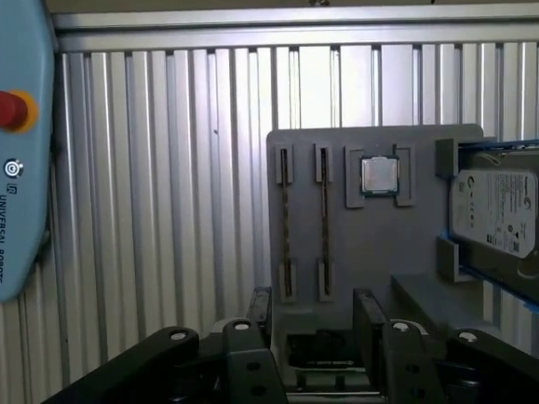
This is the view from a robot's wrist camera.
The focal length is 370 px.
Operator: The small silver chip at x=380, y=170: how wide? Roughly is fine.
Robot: approx. 3 cm
